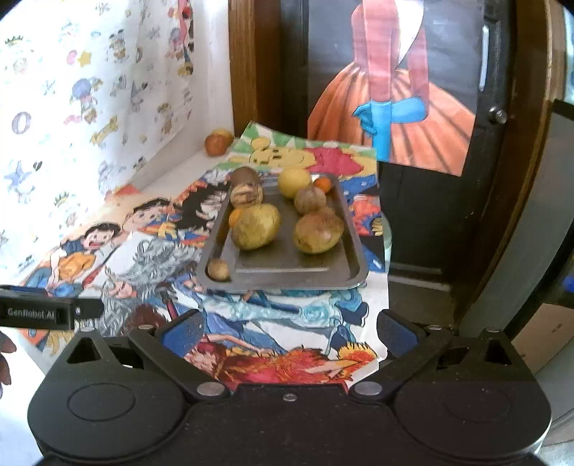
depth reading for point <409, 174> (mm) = 886
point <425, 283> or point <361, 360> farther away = point <425, 283>
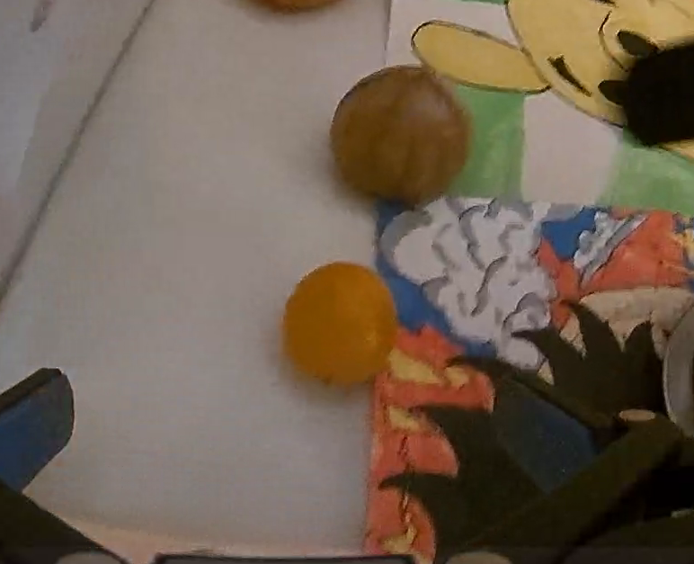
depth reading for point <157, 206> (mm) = 225
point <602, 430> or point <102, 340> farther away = point <102, 340>
